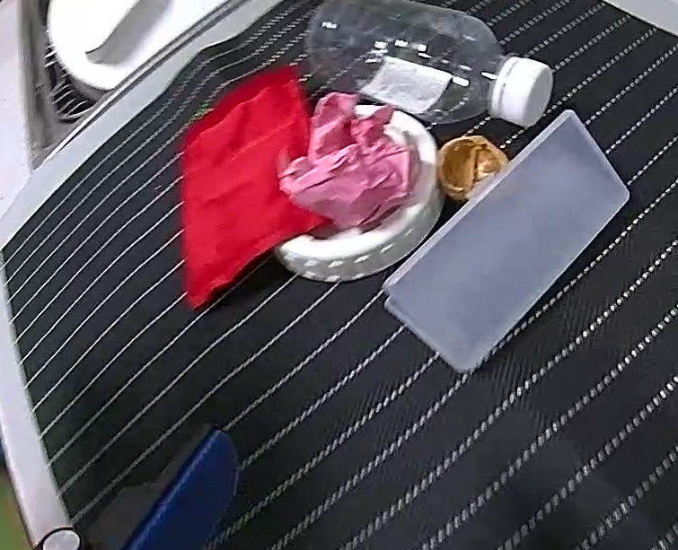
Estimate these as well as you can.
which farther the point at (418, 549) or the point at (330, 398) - The point at (330, 398).
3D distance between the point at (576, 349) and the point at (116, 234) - 28 centimeters.
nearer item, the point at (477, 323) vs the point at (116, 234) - The point at (477, 323).
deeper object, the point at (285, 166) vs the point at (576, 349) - The point at (285, 166).
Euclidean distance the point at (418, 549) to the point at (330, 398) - 7 centimeters.
